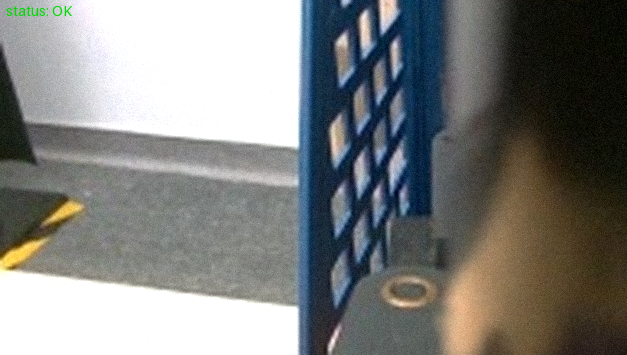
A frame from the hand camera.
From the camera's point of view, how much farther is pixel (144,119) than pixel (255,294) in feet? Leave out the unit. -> 1.4
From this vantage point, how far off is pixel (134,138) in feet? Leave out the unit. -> 5.9
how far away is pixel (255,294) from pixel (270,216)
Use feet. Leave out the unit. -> 0.8
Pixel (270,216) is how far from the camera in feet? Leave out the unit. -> 5.1
